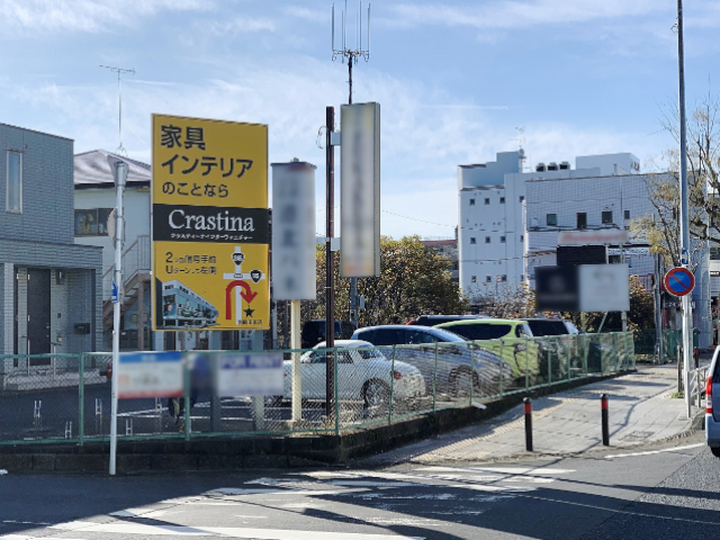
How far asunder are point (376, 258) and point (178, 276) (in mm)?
3538

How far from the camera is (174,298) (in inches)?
598

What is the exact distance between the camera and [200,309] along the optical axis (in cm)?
1534

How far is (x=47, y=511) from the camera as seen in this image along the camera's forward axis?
1008cm

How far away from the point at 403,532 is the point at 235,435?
588 centimetres

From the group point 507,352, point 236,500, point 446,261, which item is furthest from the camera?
point 446,261

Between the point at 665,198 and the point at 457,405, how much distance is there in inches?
865

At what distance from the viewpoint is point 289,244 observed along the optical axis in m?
15.8

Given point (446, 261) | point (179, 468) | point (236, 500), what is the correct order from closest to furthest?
point (236, 500), point (179, 468), point (446, 261)

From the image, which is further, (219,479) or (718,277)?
(718,277)

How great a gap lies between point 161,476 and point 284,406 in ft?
7.48

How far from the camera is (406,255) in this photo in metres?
43.4

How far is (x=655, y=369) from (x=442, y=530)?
26.3 meters

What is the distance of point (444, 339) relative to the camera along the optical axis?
2175cm

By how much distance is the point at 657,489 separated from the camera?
10.7 m

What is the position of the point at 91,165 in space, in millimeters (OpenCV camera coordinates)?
(-11158, -4327, 38531)

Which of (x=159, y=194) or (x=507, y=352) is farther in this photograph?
(x=507, y=352)

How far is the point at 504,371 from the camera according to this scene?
20.9 metres

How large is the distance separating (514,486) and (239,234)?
263 inches

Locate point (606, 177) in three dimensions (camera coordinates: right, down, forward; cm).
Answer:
(1688, -634, 6334)

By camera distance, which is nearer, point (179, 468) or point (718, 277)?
point (179, 468)

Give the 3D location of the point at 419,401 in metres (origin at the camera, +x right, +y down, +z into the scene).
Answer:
(1.06, 2.36, 16.69)

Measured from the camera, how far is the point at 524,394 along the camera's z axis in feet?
71.8
